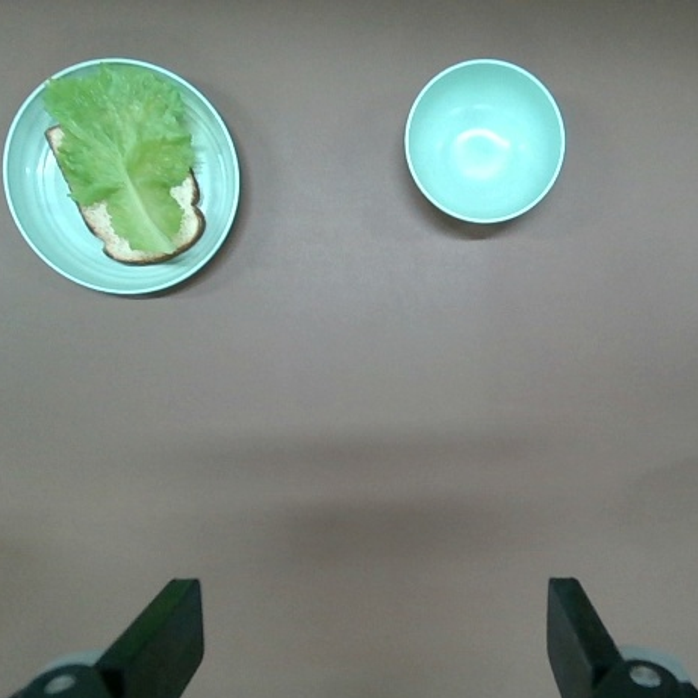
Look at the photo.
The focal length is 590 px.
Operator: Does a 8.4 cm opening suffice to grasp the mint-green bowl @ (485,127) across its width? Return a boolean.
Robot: False
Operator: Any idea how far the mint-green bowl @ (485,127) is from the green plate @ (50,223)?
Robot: Approximately 39.3 cm
